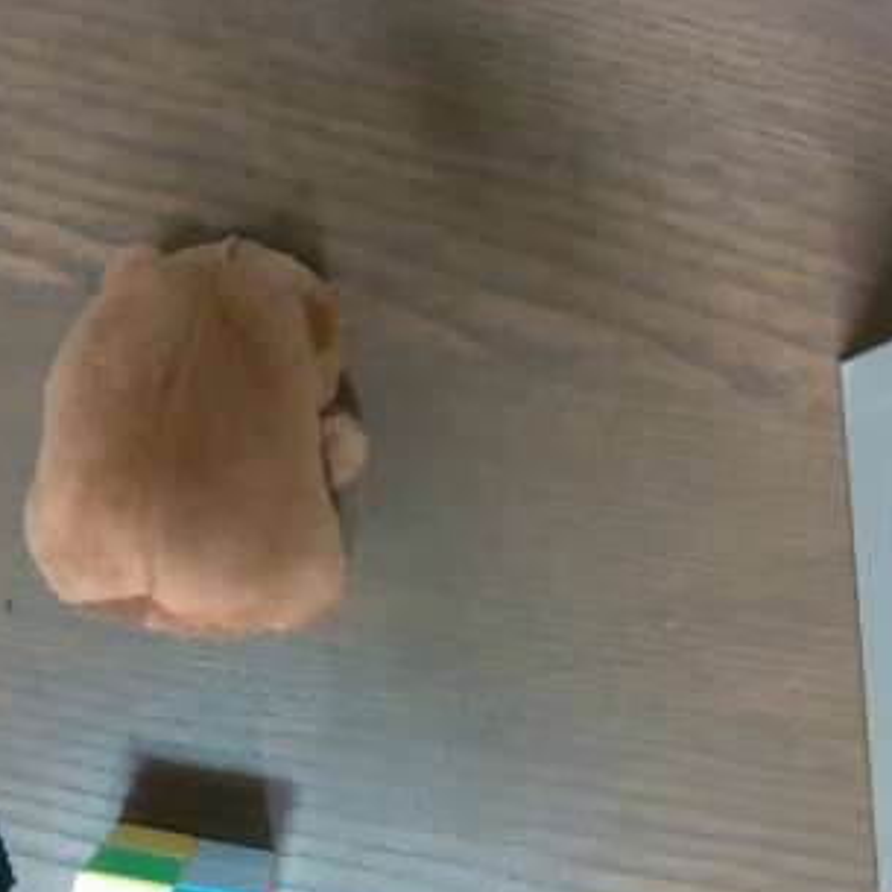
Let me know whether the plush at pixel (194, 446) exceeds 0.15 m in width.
nope

